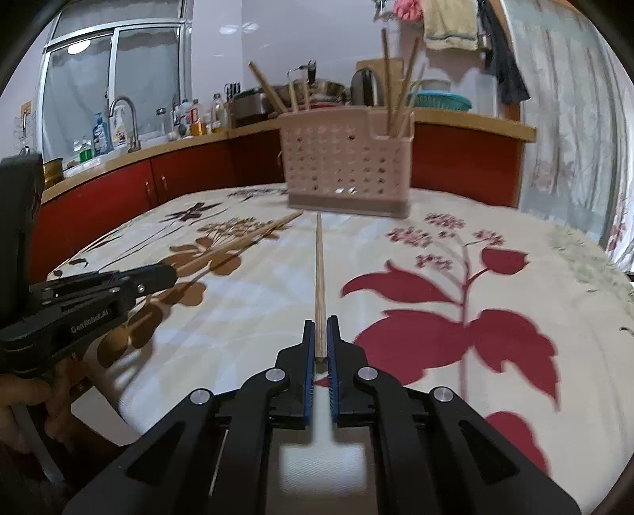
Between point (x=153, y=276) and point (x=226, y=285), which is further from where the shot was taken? Point (x=226, y=285) is the farther one.
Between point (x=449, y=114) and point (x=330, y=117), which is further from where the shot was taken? Point (x=449, y=114) is the farther one.
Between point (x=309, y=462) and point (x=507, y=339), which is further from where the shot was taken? Point (x=507, y=339) is the farther one.
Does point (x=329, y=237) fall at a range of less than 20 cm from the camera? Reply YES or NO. NO.
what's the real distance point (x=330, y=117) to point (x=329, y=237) About 15.7 cm apart.
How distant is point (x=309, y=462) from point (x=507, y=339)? I'd say 13.6 cm.
